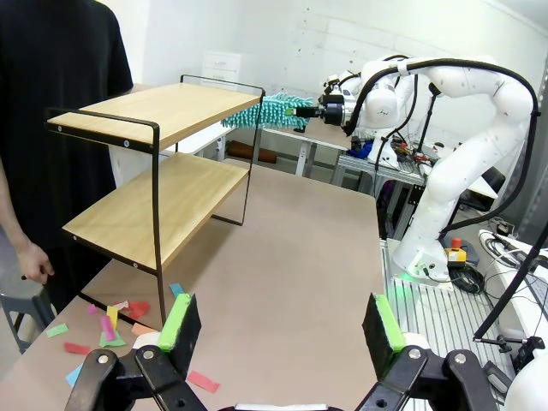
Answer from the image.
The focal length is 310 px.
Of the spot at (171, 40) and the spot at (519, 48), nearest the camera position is the spot at (171, 40).
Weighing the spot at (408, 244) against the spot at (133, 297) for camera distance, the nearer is the spot at (133, 297).
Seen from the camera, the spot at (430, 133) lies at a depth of 3.31 m.
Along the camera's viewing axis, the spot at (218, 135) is 1.46 m out.
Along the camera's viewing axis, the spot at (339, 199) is 1.07 m out.
